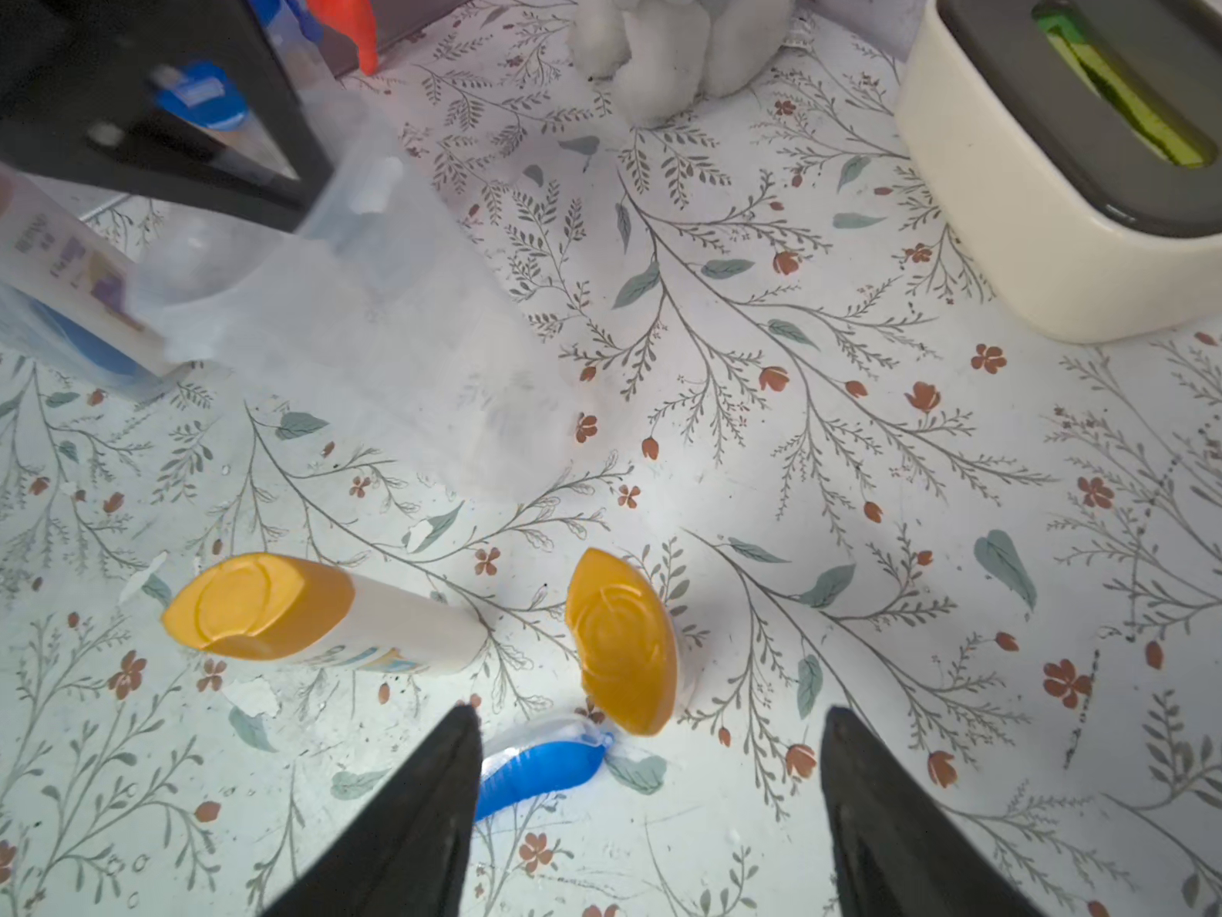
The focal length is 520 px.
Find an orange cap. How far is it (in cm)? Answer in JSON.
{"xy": [623, 641], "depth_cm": 11.9}
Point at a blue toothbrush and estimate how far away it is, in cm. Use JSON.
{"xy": [540, 765], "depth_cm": 20.4}
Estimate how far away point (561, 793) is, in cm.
21.4
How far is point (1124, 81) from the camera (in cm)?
24.4
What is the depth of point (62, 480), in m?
0.308
